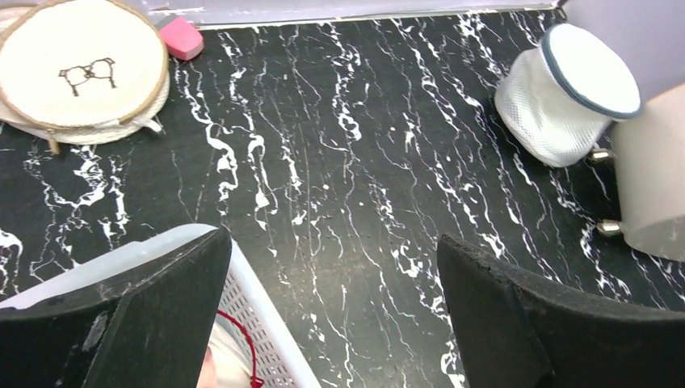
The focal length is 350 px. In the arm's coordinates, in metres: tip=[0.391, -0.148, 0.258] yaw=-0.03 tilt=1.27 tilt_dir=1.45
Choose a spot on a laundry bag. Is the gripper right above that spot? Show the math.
Laundry bag: pixel (567, 90)
Going straight down, the gripper lands at: (269, 299)
Gap right in the image: about 0.339 m
Gap up in the image: about 0.252 m
Image right, in the arm's axes = (cos(yaw), sin(yaw)) = (cos(-0.03), sin(-0.03)) = (1.000, -0.030)
Image up, in the arm's axes = (-sin(yaw), cos(yaw)) = (0.030, 1.000)
Move = gap right * image right + gap up * image up = 0.339 * (1.000, -0.030) + 0.252 * (0.030, 1.000) = (0.347, 0.242) m
New position = tip + move = (0.391, -0.148) + (0.347, 0.242) = (0.738, 0.094) m
Length of the move = sqrt(0.347^2 + 0.242^2) = 0.423 m
Lined up (within 0.02 m)? 0.423 >= 0.02, so no
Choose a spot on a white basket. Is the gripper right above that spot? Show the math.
White basket: pixel (283, 369)
Going straight down, the gripper lands at: (269, 299)
Gap right in the image: about 0.006 m
Gap up in the image: about -0.061 m
Image right, in the arm's axes = (cos(yaw), sin(yaw)) = (cos(-0.03), sin(-0.03)) = (1.000, -0.030)
Image up, in the arm's axes = (-sin(yaw), cos(yaw)) = (0.030, 1.000)
Move = gap right * image right + gap up * image up = 0.006 * (1.000, -0.030) + (-0.061) * (0.030, 1.000) = (0.004, -0.061) m
New position = tip + move = (0.391, -0.148) + (0.004, -0.061) = (0.395, -0.209) m
Length of the move = sqrt(0.004^2 + (-0.061)^2) = 0.061 m
Lined up (within 0.02 m)? 0.061 >= 0.02, so no
